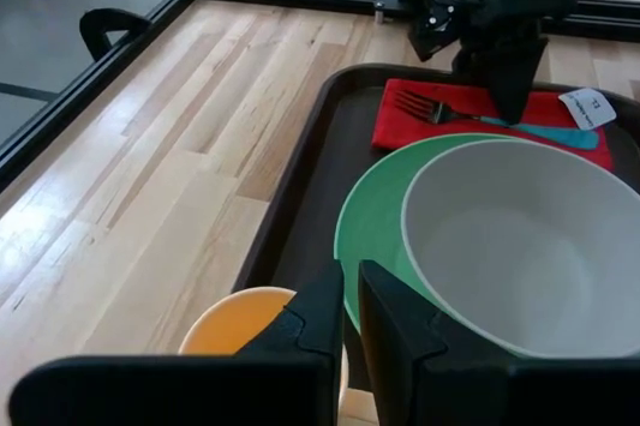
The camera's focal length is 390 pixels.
Does the end effector need a leftward or rightward shift to align with the fork?
right
how far is the white tag away from the gripper tips
Report lengths in centimetres.
41.2
In the direction the fingers point, how far is the fork ahead of the jaws in centimetres?
30.2
